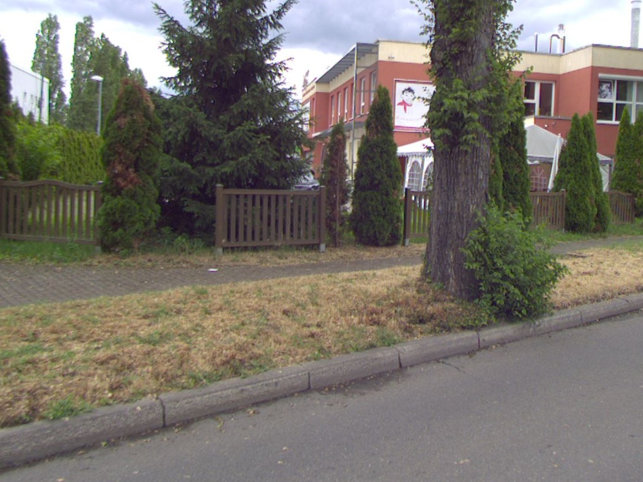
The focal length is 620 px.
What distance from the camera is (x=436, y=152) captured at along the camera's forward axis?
6.55m

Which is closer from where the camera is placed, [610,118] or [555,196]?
[555,196]

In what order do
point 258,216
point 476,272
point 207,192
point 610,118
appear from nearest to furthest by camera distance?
1. point 476,272
2. point 258,216
3. point 207,192
4. point 610,118

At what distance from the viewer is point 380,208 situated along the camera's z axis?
38.3ft

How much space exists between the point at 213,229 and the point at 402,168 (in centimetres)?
374

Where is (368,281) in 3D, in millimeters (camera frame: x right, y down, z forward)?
(553, 451, 7278)

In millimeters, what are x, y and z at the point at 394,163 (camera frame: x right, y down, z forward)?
(1405, -1434, 11704)

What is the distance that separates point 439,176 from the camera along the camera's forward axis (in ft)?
21.6

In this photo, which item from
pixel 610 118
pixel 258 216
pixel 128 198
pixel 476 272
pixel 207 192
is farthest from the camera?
pixel 610 118

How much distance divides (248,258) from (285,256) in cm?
66

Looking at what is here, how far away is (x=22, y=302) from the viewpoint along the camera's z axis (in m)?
6.72

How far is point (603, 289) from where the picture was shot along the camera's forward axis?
790 cm

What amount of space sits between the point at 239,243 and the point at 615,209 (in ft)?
40.2

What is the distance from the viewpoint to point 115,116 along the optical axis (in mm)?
9564

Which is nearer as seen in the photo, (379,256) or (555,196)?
(379,256)

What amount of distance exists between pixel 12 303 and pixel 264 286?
8.46 feet

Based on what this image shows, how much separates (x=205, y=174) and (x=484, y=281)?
19.5 ft

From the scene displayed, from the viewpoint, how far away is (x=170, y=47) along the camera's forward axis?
450 inches

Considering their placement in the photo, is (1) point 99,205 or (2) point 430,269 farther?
(1) point 99,205

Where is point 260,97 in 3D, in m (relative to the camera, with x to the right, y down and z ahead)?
(-1.09, -2.46, 10.96)

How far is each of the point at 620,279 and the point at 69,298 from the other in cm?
707

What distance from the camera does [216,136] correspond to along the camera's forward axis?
36.2ft

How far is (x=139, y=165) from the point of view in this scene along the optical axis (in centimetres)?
978
